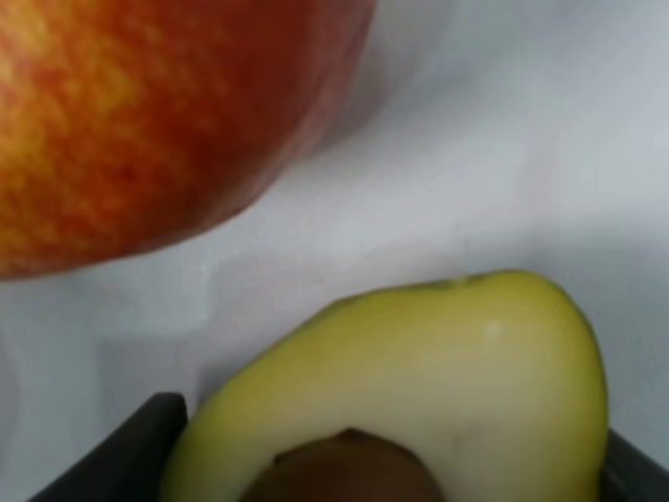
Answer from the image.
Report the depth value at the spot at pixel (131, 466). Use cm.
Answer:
9.7
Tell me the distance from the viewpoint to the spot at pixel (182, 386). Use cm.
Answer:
13.8
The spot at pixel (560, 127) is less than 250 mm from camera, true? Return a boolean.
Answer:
true
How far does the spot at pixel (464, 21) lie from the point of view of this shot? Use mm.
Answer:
121
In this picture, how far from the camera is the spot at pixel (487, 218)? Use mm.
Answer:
132
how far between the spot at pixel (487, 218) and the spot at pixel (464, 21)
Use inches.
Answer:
1.5
